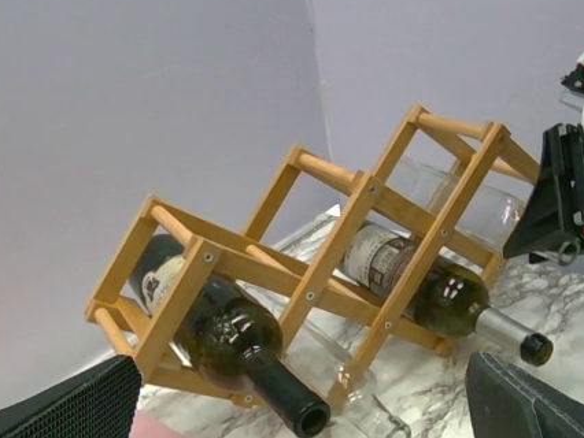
| jaw tip to the rack at (228, 252) distance | 315 millimeters |
| the bottle at (228, 337) from gripper fingertips | 304 millimeters |
